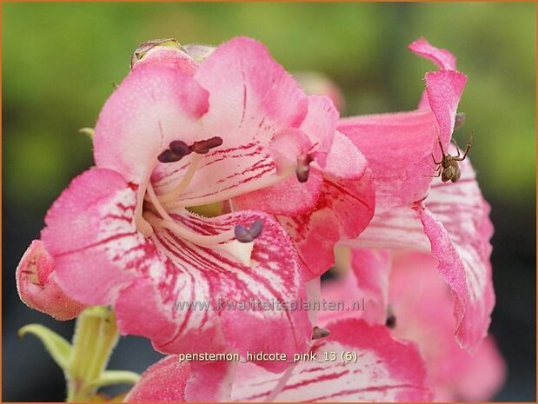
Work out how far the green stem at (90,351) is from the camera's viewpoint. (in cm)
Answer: 15.0
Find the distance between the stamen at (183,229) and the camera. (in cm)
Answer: 12.9
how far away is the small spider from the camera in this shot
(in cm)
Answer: 13.5
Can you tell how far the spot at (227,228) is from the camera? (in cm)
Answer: 13.1
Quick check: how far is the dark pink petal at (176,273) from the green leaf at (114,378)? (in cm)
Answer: 3.1
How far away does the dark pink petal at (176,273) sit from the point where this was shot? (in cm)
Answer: 12.4
